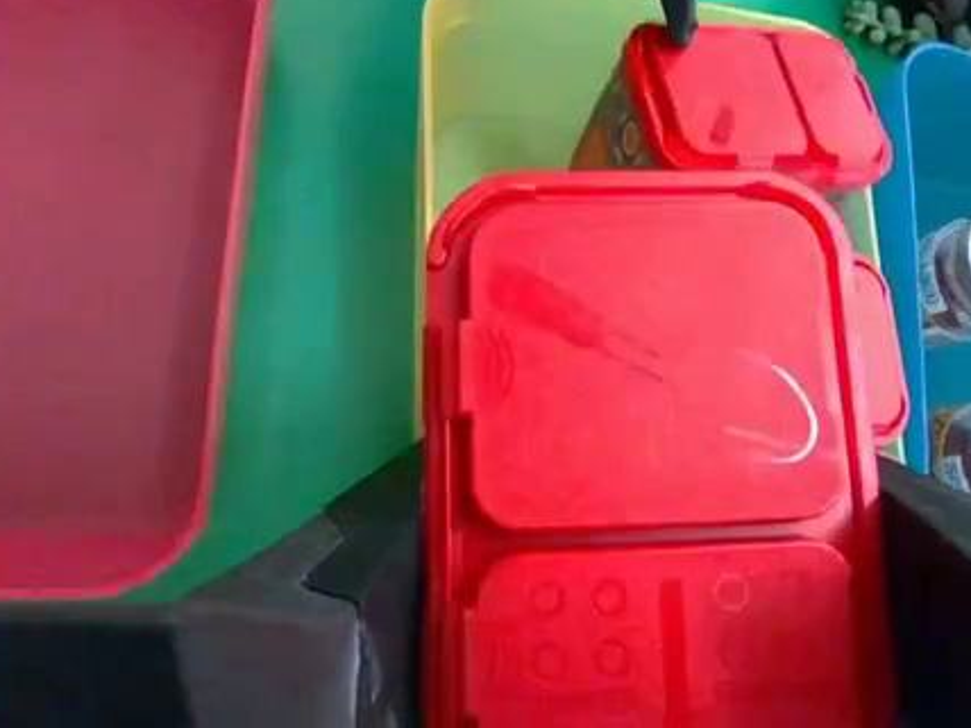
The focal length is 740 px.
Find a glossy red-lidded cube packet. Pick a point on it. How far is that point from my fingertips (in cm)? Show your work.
Where the fingertips would meet: pixel (638, 449), depth ≈ 10.9 cm
Glossy red-lidded cube packet: pixel (649, 434), depth ≈ 7.5 cm
Ahead = object depth - fingertip depth = 7.5 - 10.9 = -3.4 cm
Right of the fingertips ≈ -0.2 cm
Down from the fingertips ≈ -0.7 cm
Straight-line distance = √(ahead² + right² + down²) = √((-3.4)² + (-0.2)² + (-0.7)²) = 3.5 cm
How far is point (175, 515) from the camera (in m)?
0.191
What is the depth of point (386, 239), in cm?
22.6
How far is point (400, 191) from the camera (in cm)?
23.0
